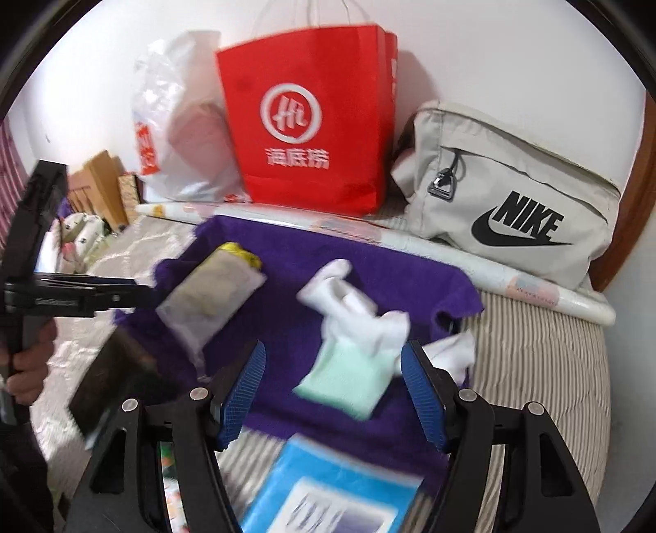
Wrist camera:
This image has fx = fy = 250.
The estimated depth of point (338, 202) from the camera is 351 millimeters.
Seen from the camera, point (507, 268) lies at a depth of 248 millimeters.
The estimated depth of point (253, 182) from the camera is 383 millimeters.
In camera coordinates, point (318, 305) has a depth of 233 millimeters.
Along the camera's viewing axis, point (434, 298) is 245 millimeters out.
